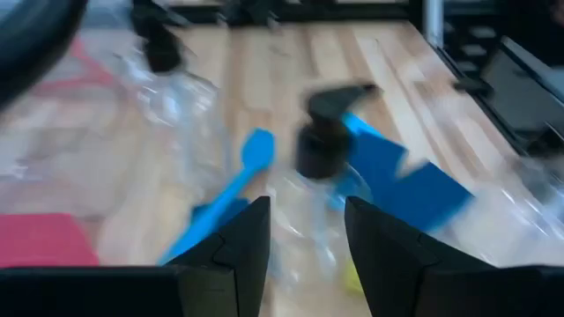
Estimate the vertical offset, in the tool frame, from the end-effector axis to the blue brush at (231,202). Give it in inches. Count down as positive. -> 3.3
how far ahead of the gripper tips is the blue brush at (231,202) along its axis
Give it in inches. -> 6.4
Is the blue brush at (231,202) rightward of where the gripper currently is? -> Nope
